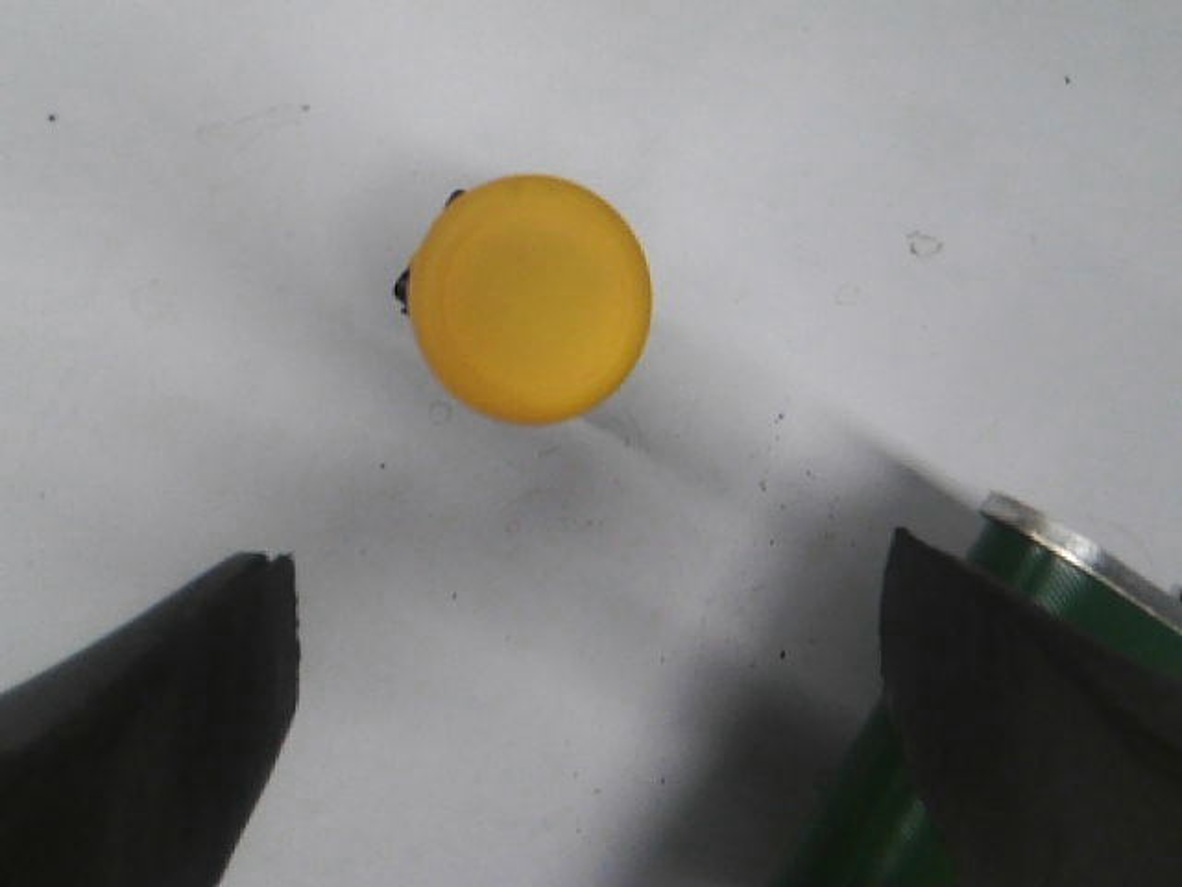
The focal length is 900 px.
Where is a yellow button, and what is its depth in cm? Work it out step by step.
Location: (530, 291)
Edges: (530, 176), (530, 422)
Apparent span = 422 − 176 = 246 px
Physical span ≈ 3.8 cm
Depth = focal length × physical span ÷ apparent span = 900 × 3.8 ÷ 246 = 13.9 cm
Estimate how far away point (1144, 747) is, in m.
0.068
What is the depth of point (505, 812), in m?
0.228
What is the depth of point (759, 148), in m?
0.221
